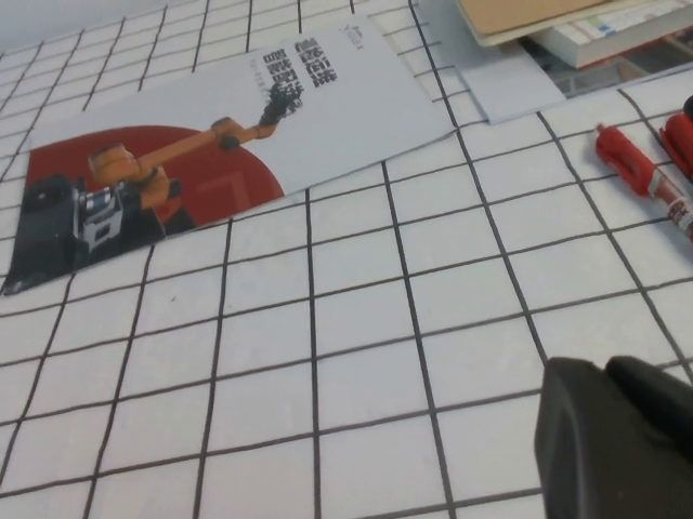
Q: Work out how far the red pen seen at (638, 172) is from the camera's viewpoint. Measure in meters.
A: 0.324m.
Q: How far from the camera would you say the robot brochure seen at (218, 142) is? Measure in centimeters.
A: 45.5cm.
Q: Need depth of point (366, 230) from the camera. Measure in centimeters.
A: 35.4cm.
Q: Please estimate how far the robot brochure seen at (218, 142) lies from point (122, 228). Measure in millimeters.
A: 93mm.
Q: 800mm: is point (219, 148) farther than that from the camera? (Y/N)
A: N.
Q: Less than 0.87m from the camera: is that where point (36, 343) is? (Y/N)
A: Y.
